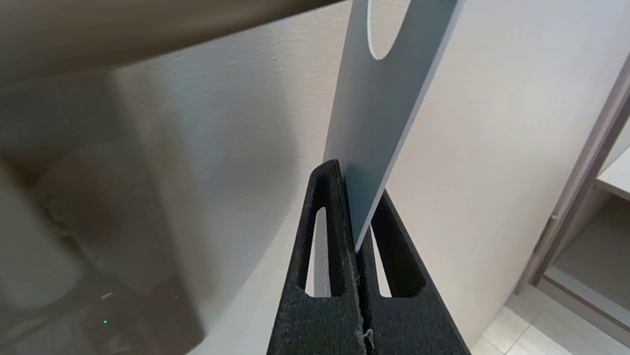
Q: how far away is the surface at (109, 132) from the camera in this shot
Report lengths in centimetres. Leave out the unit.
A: 13.2
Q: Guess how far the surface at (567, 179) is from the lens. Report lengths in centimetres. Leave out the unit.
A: 83.9
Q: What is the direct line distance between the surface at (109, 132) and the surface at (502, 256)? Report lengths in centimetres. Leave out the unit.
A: 76.0
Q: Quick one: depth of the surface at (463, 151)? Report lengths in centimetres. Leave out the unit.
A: 39.0
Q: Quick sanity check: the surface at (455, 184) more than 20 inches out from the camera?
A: no
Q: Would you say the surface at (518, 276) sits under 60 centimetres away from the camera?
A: no
